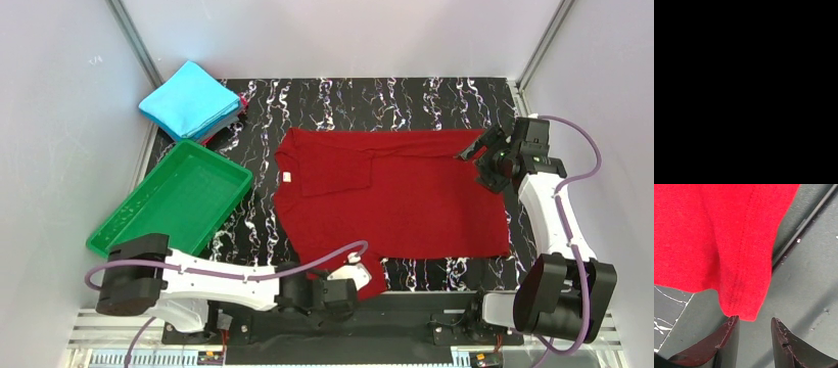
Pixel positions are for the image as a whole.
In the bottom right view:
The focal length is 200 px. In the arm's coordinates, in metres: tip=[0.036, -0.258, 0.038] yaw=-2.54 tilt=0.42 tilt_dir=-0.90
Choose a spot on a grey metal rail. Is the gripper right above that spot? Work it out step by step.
Grey metal rail: at (814, 213)
Spot straight below the gripper: (756, 308)
Error right in the picture ≈ 0.041 m
Error up in the picture ≈ 0.074 m
Picture right, in the arm's axes = (cos(yaw), sin(yaw)) = (cos(-2.54), sin(-2.54)) = (-0.824, -0.566)
Picture up, in the arm's axes = (-sin(yaw), cos(yaw)) = (0.566, -0.824)
Move = error right × picture right + error up × picture up = 0.041 × (-0.824, -0.566) + 0.074 × (0.566, -0.824) = (0.008, -0.084) m
New position = tip + move = (0.036, -0.258) + (0.008, -0.084) = (0.044, -0.342) m
Distance to move = √(0.008² + (-0.084)²) = 0.084 m
Lined up (within 0.02 m)? 0.084 ≥ 0.02, so no
